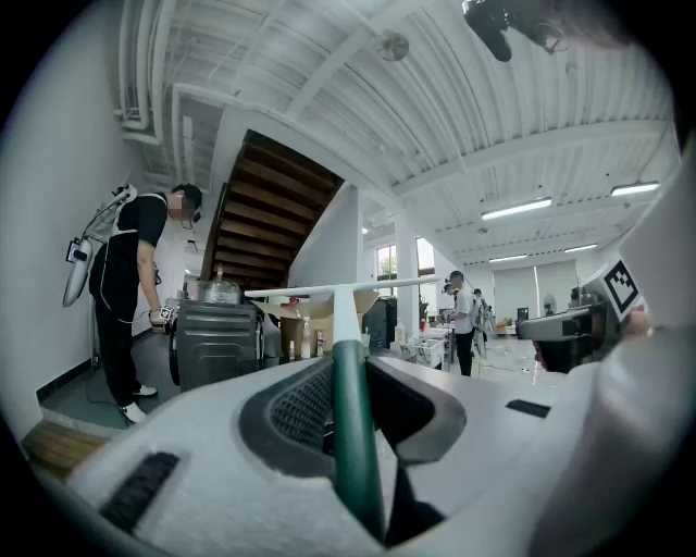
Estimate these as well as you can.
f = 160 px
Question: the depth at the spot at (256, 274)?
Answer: Close to 269.3 centimeters.

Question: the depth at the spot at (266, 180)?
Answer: Close to 161.4 centimeters.

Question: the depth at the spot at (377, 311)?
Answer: Close to 214.5 centimeters.

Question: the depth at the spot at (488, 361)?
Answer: Close to 243.9 centimeters.

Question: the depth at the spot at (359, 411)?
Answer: Close to 7.3 centimeters.

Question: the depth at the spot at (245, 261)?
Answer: Close to 240.7 centimeters.

